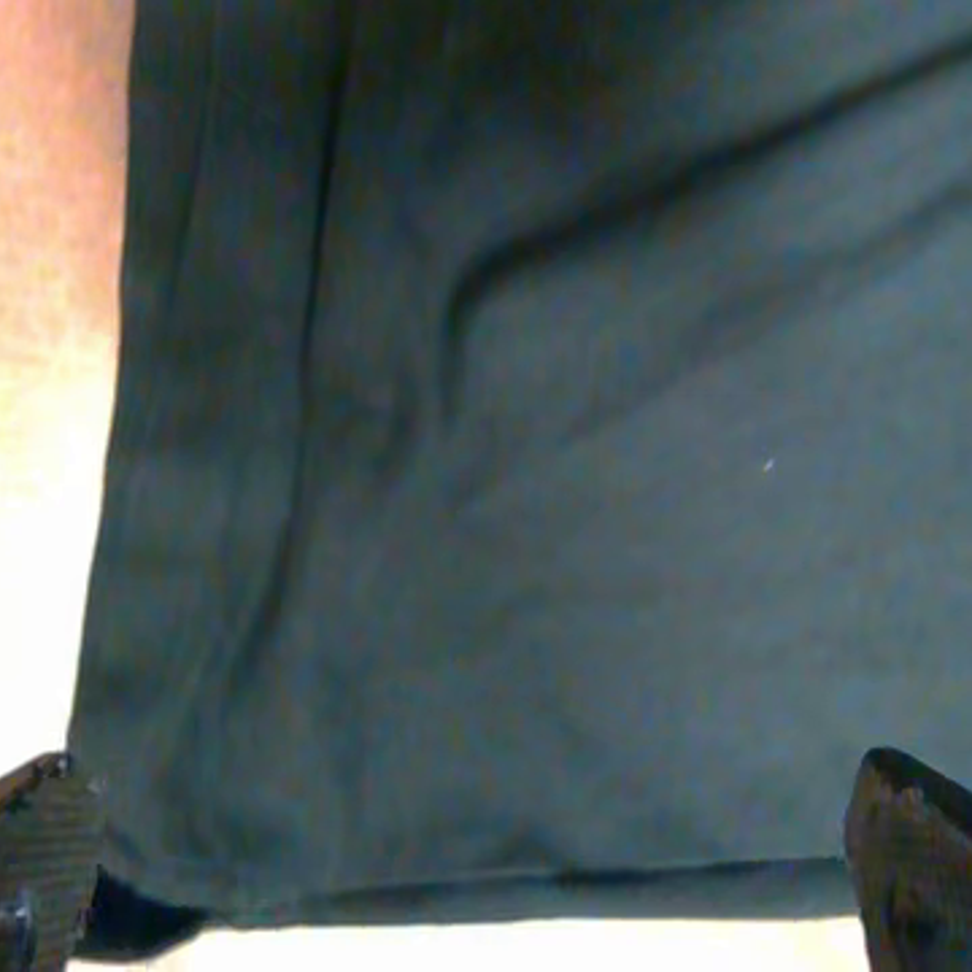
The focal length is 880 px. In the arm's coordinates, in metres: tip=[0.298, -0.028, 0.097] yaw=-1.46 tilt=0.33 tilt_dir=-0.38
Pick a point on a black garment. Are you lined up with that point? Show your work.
Black garment: pixel (714, 417)
Spot straight below the gripper: (375, 553)
Error right in the image: about 0.079 m
Error up in the image: about 0.031 m
Image right, in the arm's axes = (cos(yaw), sin(yaw)) = (cos(-1.46), sin(-1.46)) = (0.111, -0.994)
Image up, in the arm's axes = (-sin(yaw), cos(yaw)) = (0.994, 0.111)
Move = error right * image right + error up * image up = 0.079 * (0.111, -0.994) + 0.031 * (0.994, 0.111) = (0.040, -0.075) m
Target = tip + move = (0.298, -0.028) + (0.040, -0.075) = (0.338, -0.103) m
Length of the move = sqrt(0.040^2 + (-0.075)^2) = 0.085 m
Lined up (within 0.02 m)? 0.085 >= 0.02, so no
